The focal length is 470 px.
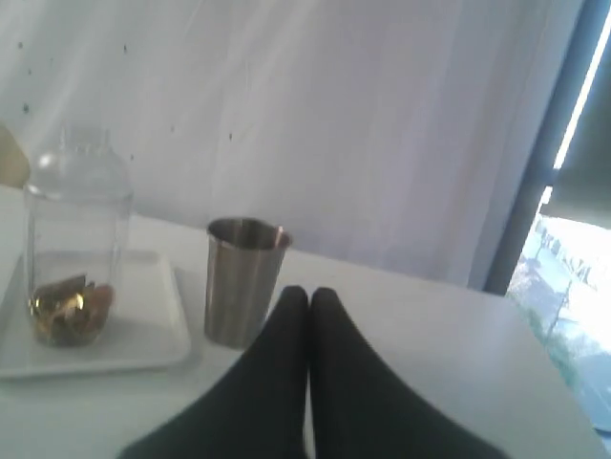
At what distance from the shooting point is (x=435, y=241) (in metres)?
0.764

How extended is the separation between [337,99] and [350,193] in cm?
14.8

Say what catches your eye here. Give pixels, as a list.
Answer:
- dark-framed window (567, 277)

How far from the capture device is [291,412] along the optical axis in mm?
67

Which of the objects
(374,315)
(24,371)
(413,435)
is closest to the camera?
(413,435)

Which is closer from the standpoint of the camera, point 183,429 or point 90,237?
point 183,429

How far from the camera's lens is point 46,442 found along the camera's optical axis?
34.0 centimetres

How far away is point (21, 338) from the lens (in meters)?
0.438

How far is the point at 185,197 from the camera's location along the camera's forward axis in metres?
0.769

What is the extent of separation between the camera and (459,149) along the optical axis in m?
0.713

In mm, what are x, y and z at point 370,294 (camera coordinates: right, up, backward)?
(94, -120, -662)

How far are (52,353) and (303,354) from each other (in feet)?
1.373

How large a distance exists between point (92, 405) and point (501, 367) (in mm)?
426

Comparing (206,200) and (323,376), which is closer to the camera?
(323,376)

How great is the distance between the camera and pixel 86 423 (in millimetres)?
364

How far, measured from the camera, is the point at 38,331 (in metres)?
0.437

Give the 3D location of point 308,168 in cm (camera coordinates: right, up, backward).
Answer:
(0.7, 6.3, -73.9)
